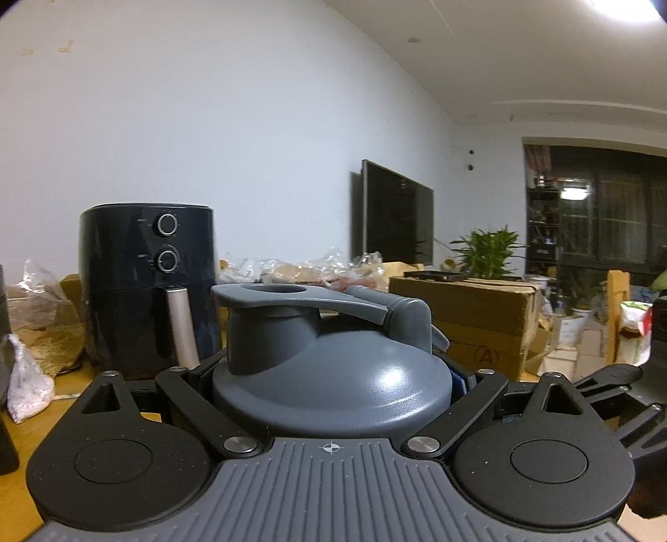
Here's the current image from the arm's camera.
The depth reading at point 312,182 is 1.32 m.
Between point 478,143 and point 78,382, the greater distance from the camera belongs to point 478,143.
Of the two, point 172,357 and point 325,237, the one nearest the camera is point 172,357.
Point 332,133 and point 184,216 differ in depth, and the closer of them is point 184,216.
